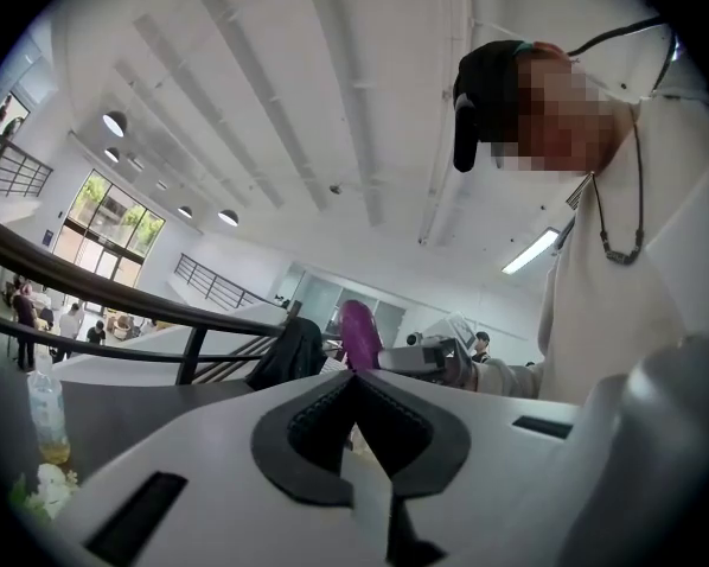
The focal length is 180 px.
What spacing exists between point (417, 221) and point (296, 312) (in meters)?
3.08

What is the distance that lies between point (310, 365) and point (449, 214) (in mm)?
2941

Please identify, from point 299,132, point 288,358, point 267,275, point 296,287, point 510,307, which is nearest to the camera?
point 288,358

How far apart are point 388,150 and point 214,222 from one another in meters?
6.23

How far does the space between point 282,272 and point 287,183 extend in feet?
6.93

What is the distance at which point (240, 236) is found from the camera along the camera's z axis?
15.688 ft

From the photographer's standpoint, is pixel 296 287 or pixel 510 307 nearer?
pixel 510 307

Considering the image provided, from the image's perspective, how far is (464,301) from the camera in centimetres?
312.6

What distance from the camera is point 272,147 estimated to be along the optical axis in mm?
2728

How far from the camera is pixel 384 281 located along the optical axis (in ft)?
12.07

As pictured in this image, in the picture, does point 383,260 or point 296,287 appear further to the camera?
point 296,287

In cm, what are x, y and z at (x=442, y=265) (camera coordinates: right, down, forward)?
(179.4, -37.3, 342.1)

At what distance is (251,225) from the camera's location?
4787mm

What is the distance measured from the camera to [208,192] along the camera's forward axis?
4153mm

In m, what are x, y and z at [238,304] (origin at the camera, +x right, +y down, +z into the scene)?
(-2.960, 0.537, 4.136)

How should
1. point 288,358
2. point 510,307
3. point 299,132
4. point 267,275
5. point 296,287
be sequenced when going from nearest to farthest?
point 288,358 < point 299,132 < point 510,307 < point 267,275 < point 296,287

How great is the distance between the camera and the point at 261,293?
4204 mm

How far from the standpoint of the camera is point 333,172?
118.18 inches

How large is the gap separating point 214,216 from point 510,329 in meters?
8.93

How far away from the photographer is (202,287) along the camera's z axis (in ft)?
14.50

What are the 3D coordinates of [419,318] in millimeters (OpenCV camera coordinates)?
(1296, 706, 3455)

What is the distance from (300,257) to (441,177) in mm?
3410

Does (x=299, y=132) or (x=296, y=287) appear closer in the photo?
(x=299, y=132)
